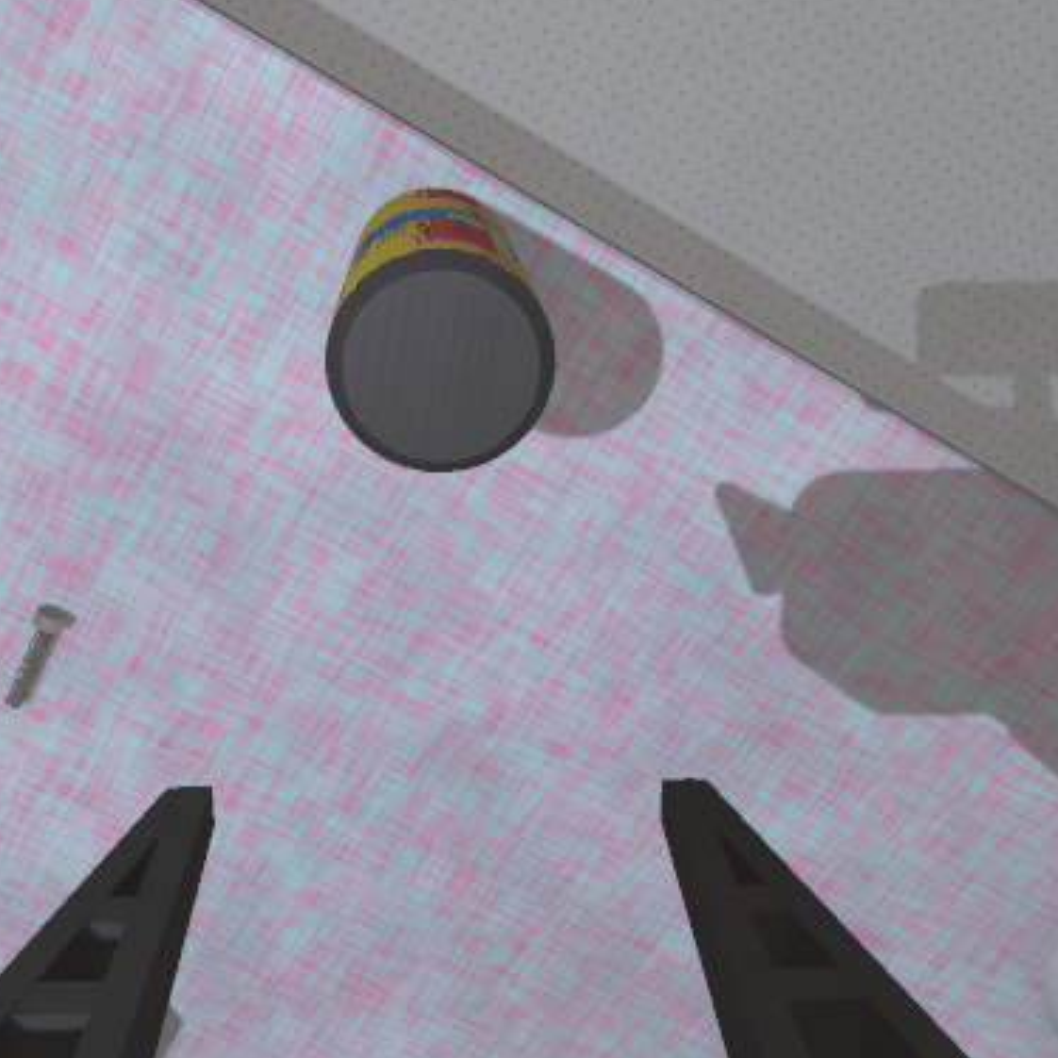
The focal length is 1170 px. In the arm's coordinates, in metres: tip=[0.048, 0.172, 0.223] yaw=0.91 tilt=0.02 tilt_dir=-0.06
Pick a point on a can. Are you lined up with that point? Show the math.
Can: at (439, 338)
Where the gripper would land: (425, 349)
Gap right in the picture ~ 0.003 m
Gap up in the picture ~ 0.003 m
Picture right, in the arm's axes = (cos(yaw), sin(yaw)) = (cos(0.91), sin(0.91)) = (0.614, 0.790)
Picture up, in the arm's axes = (-sin(yaw), cos(yaw)) = (-0.790, 0.614)
Move = gap right * picture right + gap up * picture up = 0.003 * (0.614, 0.790) + 0.003 * (-0.790, 0.614) = (-0.001, 0.004) m
Goal = tip + move = (0.048, 0.172) + (-0.001, 0.004) = (0.047, 0.176) m
Distance to move = sqrt((-0.001)**2 + 0.004**2) = 0.004 m
Lined up (within 0.02 m)? 0.004 < 0.02, so yes
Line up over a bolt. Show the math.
Bolt: at (38, 646)
Where the gripper would land: (425, 349)
Gap right in the picture ~ -0.141 m
Gap up in the picture ~ -0.139 m
Picture right, in the arm's axes = (cos(yaw), sin(yaw)) = (cos(0.91), sin(0.91)) = (0.614, 0.790)
Picture up, in the arm's axes = (-sin(yaw), cos(yaw)) = (-0.790, 0.614)
Move = gap right * picture right + gap up * picture up = -0.141 * (0.614, 0.790) + (-0.139) * (-0.790, 0.614) = (0.023, -0.197) m
Goal = tip + move = (0.048, 0.172) + (0.023, -0.197) = (0.071, -0.025) m
Distance to move = sqrt(0.023**2 + (-0.197)**2) = 0.198 m
Lined up already (within 0.02 m)? 0.198 >= 0.02, so no
